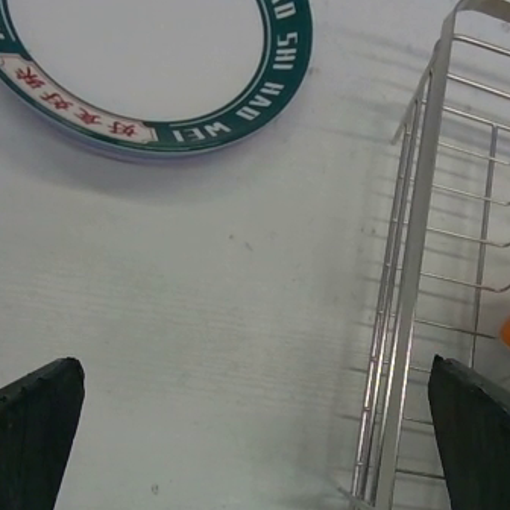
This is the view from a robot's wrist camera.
Query: Would a move to the left bring the gripper in line with the plate at (129, 40)?
Result: Yes.
Query: With 20 centimetres more along my pointing direction, would I still be short of the plate at (129, 40)?
Result: Yes.
